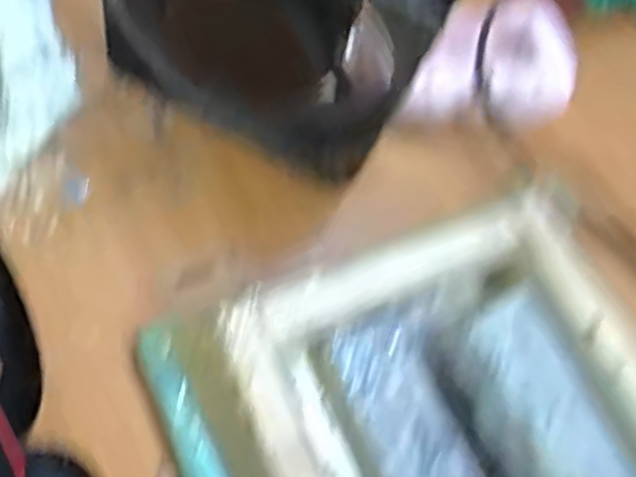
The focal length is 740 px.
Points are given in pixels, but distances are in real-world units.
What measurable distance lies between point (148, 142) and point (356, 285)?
4.42 inches

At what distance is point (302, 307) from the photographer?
261mm

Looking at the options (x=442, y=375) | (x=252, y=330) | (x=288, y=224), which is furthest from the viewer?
(x=288, y=224)

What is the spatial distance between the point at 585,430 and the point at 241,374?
114 mm

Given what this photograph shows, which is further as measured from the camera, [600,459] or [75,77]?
[75,77]

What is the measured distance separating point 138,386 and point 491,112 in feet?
0.623

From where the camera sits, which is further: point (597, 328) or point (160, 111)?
point (160, 111)

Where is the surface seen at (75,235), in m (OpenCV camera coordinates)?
(-0.099, -0.001, 0.293)

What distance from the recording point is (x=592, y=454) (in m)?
0.270

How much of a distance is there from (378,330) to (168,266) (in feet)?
0.279

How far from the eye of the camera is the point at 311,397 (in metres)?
0.282

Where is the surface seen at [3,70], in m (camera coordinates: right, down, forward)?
(-0.141, -0.075, 0.309)

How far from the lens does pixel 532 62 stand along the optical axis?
0.346 meters

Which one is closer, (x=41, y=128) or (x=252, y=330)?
(x=252, y=330)

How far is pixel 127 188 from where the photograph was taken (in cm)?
30.6

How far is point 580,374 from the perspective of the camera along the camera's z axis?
0.937 feet

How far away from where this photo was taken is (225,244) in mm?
307

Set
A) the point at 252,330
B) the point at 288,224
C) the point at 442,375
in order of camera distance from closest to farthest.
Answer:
the point at 252,330, the point at 442,375, the point at 288,224

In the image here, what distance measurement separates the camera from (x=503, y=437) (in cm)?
25.9

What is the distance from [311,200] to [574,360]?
111mm

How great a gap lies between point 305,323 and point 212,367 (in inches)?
1.37

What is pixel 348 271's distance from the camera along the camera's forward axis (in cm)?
27.0

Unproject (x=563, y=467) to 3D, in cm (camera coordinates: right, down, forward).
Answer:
(7.2, 6.9, 25.9)
